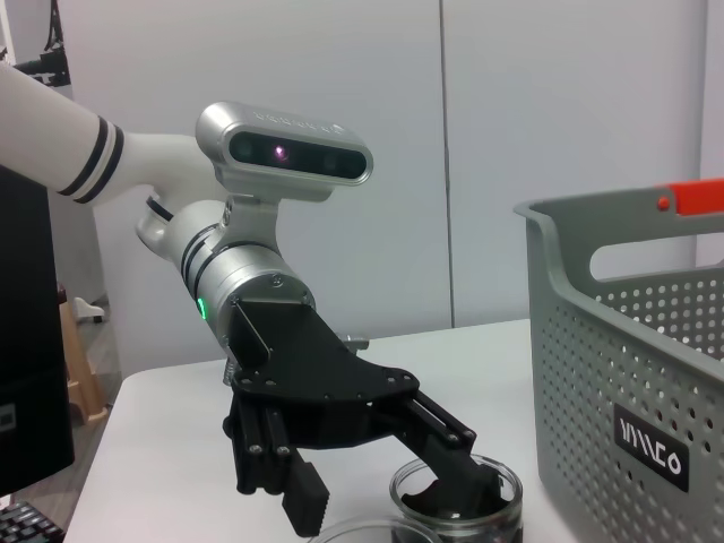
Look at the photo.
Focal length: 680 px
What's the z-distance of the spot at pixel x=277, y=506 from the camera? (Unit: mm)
Approximately 484mm.
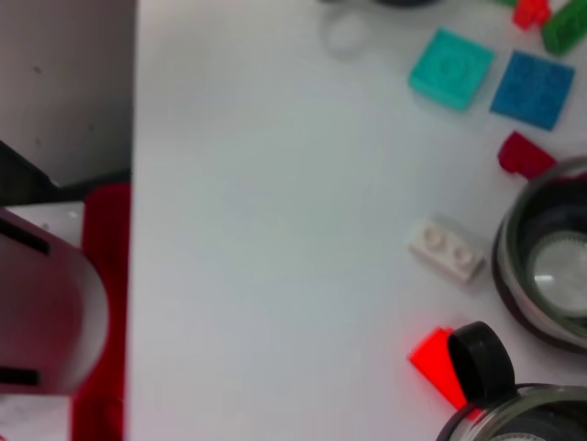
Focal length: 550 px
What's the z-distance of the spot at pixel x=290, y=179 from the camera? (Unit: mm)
Approximately 284mm.
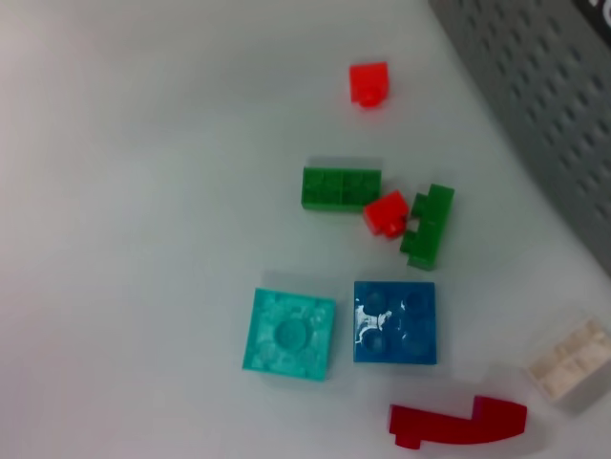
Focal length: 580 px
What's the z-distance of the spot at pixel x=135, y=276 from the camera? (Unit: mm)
Approximately 241mm.
